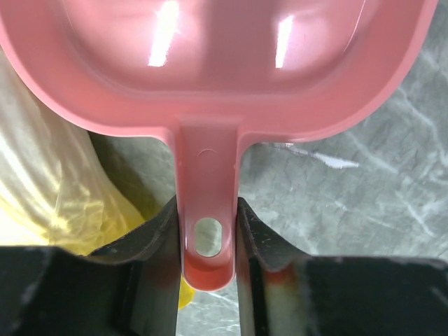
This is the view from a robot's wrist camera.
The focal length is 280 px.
- If each object's y is its pixel distance from the top edge of the image, which is farther from zero, the pink dustpan at pixel [215, 77] or the handle at pixel [207, 160]?
A: the handle B: the pink dustpan
- A: the handle
- If this photo were flipped upside down, would the handle at pixel [207, 160] appear above the pink dustpan at pixel [215, 77]?
A: yes B: no
- A: yes
